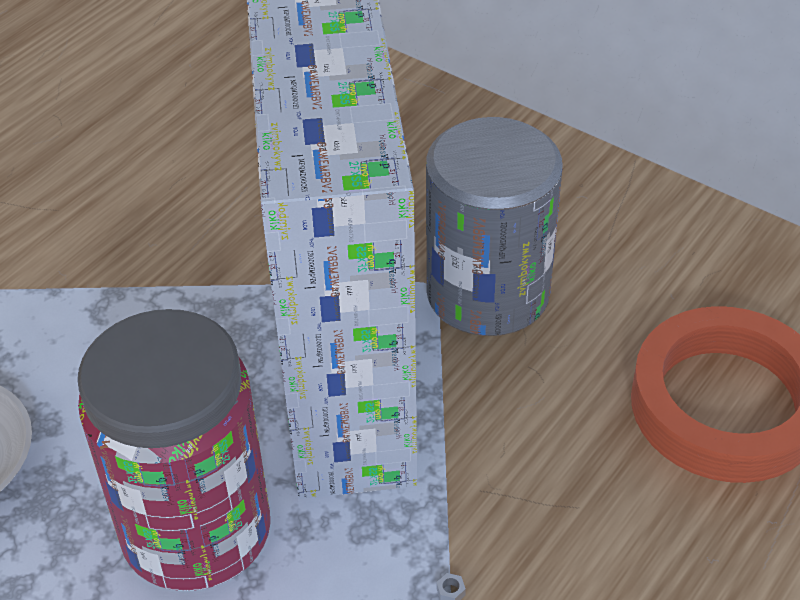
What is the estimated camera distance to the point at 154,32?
3.246 feet

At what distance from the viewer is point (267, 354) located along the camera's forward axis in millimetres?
774

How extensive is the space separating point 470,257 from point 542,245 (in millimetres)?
41

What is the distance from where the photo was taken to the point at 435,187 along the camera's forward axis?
715mm

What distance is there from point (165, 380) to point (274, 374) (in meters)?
0.18

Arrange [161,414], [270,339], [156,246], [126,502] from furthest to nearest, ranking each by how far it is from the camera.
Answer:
[156,246] > [270,339] > [126,502] > [161,414]

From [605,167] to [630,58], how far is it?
1.13 m

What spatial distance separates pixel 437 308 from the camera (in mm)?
783

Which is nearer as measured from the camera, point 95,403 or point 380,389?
point 95,403

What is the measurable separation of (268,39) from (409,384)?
17.7 centimetres

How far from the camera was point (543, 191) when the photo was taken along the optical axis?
707mm

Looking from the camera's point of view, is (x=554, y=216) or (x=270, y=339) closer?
(x=554, y=216)

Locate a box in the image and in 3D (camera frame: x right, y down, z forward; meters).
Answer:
[337,241], at (-0.027, -0.025, 0.569)

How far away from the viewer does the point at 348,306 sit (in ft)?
1.97

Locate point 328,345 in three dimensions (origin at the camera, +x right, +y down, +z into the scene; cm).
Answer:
(-3.3, 2.1, 61.7)

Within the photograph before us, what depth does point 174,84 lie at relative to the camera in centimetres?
94.7

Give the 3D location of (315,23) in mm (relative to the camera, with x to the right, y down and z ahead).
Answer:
(-40, -131, 630)

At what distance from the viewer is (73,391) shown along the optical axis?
29.84 inches
